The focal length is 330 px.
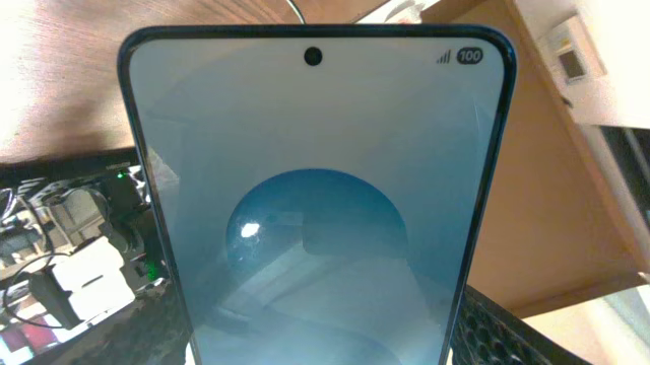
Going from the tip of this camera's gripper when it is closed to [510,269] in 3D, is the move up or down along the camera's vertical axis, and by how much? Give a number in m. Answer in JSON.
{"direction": "down", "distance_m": 0.198}

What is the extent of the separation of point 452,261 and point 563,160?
930 mm

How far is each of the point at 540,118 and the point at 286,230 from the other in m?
0.938

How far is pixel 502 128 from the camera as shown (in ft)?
0.218

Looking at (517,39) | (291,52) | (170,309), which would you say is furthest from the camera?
(517,39)

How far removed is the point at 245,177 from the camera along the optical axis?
70 millimetres

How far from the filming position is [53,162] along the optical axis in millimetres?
423

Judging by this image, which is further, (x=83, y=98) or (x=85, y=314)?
(x=85, y=314)

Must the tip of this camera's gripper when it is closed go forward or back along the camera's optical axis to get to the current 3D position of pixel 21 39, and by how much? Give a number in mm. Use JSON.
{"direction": "forward", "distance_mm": 122}

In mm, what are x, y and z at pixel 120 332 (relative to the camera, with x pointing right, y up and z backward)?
(-42, -31, -67)

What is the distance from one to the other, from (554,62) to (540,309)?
2.053ft

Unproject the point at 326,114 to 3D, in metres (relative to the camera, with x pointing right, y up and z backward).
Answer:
(0.000, 0.014, -0.065)

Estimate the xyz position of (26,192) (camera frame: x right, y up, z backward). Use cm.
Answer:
(-38.0, -1.1, -41.4)

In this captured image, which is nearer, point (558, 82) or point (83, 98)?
point (83, 98)

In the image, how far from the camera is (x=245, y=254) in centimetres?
7.8

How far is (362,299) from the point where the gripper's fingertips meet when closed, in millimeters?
16

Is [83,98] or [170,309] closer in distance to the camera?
[170,309]

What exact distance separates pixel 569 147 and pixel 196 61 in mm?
979

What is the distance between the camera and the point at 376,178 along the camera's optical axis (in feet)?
0.231

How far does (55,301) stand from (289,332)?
683mm

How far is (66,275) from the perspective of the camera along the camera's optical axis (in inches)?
22.05

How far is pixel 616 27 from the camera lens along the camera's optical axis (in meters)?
0.494

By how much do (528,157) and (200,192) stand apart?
939 mm

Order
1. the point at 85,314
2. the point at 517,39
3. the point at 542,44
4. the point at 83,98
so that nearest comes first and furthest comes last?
the point at 83,98 → the point at 85,314 → the point at 542,44 → the point at 517,39

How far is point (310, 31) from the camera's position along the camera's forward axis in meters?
0.059

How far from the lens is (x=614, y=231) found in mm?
811

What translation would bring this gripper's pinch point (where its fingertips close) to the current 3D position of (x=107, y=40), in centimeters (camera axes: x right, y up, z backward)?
(-17.1, 14.7, -16.1)
